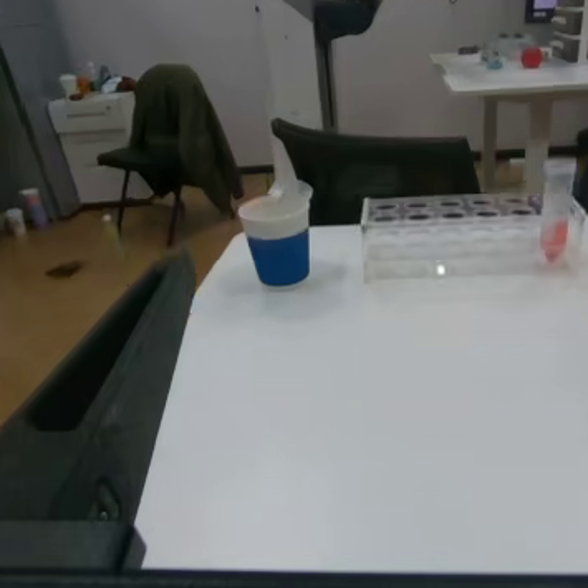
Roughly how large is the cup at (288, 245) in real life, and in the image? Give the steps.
Actual size ≈ 11.3 cm
Edge pixels: (272, 193), (300, 283)
Apparent size = √((300 - 272)² + (283 - 193)²) = 94 px
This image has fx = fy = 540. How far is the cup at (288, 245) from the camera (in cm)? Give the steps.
Depth = focal length × actual size / apparent size = 540 × 11.3 / 94 = 64.9 cm
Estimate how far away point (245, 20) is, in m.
3.162
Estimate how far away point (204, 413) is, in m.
0.438
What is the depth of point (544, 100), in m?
1.720
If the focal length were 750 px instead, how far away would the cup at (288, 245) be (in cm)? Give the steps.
Depth = focal length × actual size / apparent size = 750 × 11.3 / 94 = 90.2 cm
